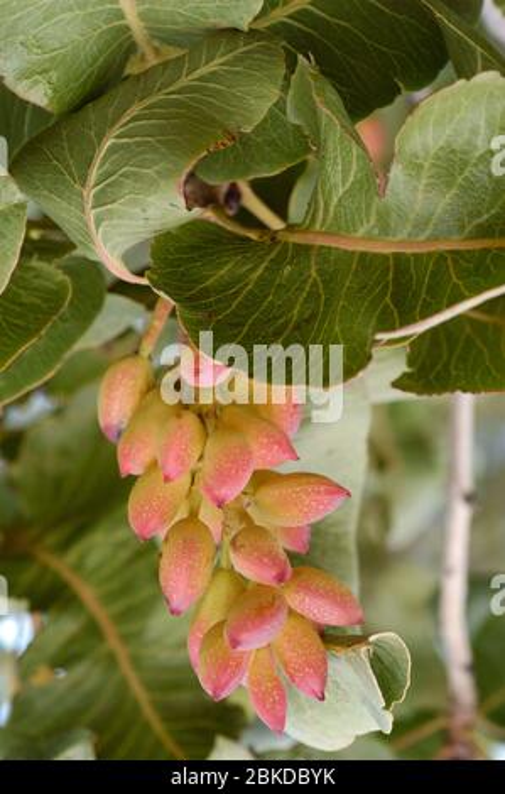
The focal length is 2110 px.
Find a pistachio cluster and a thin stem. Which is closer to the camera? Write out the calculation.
Pistachio cluster: at (230, 534), depth ~ 46.6 cm
Thin stem: at (460, 580), depth ~ 74.8 cm
Comparison: 46.6 < 74.8
Answer: pistachio cluster
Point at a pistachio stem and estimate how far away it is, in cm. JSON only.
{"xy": [156, 326], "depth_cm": 48.2}
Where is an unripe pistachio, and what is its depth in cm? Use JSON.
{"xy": [213, 609], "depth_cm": 45.9}
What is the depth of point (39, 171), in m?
0.46
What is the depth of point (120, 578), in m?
0.63
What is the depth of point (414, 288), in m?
0.46
